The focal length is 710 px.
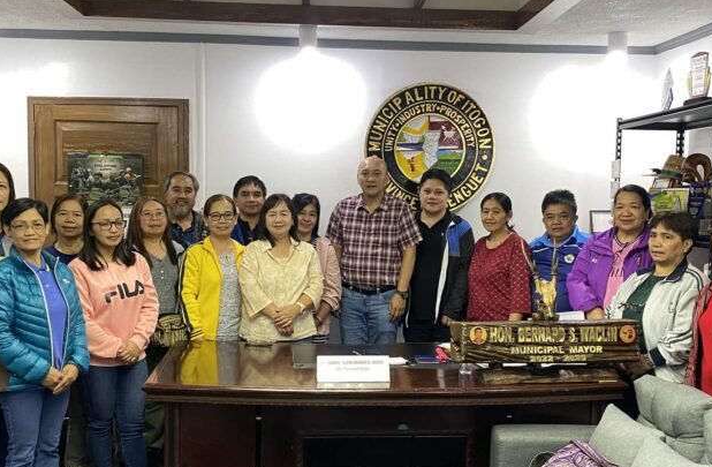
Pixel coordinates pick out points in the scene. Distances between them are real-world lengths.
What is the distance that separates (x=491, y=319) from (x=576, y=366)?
86 cm

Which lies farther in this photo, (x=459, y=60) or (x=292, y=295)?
(x=459, y=60)

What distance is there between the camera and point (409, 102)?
5.03 meters

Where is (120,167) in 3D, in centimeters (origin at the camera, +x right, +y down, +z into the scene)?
(-163, -45, 490)

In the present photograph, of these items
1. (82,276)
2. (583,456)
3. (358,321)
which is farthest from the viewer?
(358,321)

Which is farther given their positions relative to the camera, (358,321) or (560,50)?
(560,50)

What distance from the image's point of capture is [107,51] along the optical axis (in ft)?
16.0

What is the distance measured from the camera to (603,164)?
5209 millimetres

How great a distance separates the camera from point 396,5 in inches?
180

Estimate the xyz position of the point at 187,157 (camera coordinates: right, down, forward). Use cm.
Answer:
(-118, -53, 492)

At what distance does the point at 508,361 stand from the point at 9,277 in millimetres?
1895

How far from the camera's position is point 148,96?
16.1ft

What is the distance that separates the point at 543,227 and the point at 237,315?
2664 mm

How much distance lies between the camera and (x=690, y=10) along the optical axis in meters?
4.10

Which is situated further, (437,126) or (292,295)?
(437,126)

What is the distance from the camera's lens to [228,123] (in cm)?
496

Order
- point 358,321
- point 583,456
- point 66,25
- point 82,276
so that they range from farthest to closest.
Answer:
point 66,25 > point 358,321 > point 82,276 > point 583,456

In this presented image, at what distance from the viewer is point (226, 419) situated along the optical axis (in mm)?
2662

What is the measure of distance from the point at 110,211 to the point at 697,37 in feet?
12.3

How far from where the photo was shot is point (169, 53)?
4.90 meters

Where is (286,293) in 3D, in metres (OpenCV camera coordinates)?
(-0.34, 0.29, 3.39)

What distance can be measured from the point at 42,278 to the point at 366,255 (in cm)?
171

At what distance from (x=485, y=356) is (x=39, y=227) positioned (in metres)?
1.77
